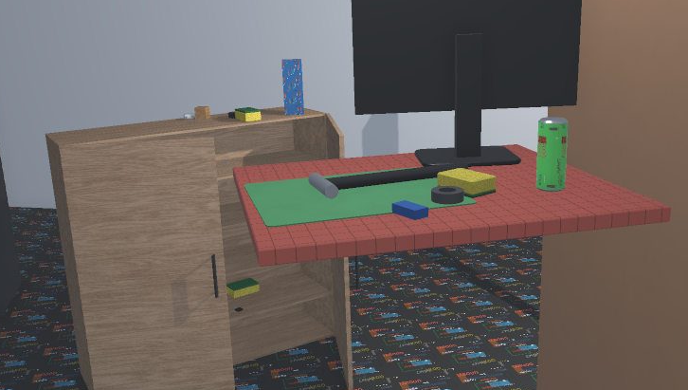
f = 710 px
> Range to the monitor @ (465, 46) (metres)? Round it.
1.5 m.
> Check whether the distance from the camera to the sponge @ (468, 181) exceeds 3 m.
No.
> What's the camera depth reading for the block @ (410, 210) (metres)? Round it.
1.2 m.
